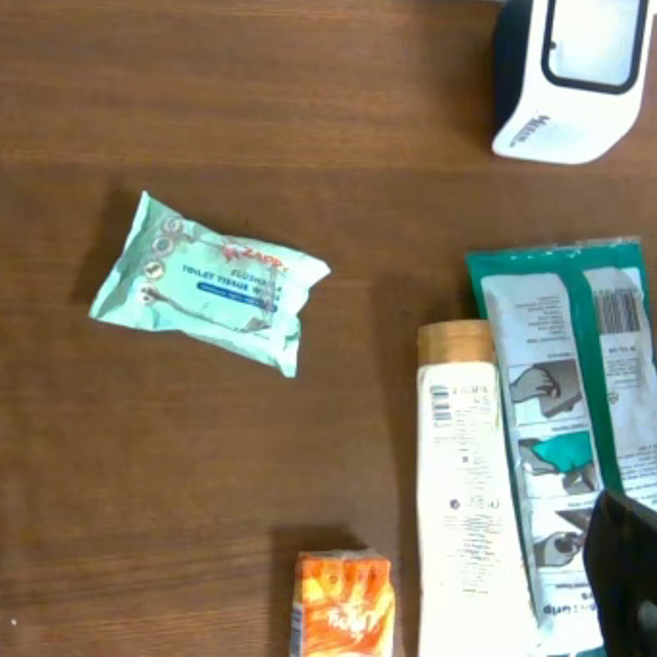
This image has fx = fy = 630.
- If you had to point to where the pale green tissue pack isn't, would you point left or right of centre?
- Right
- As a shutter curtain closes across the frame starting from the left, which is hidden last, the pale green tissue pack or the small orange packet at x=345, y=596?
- The small orange packet
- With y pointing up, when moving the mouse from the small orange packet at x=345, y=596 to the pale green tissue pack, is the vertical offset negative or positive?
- Positive
